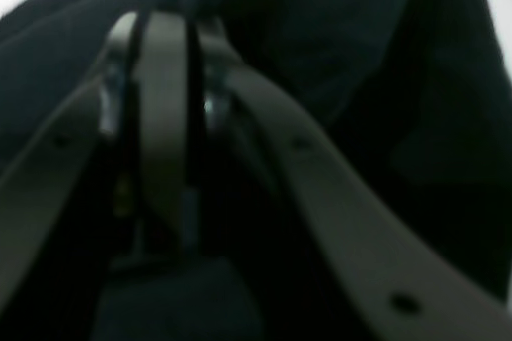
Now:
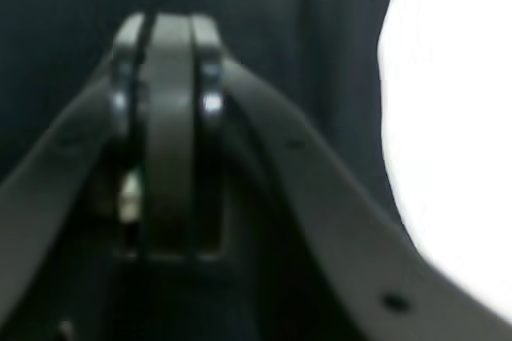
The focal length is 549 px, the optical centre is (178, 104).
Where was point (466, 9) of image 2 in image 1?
out of view
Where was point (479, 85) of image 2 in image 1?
out of view
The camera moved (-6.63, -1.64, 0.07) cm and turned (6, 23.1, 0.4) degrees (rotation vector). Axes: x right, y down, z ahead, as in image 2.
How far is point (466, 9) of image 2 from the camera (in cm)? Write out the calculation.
Same point in image 1: out of view, so can't triangulate
Depth by eye ≈ 21.6 cm
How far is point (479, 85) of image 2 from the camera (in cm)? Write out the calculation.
Same point in image 1: out of view, so can't triangulate
Depth by eye ≈ 21.6 cm
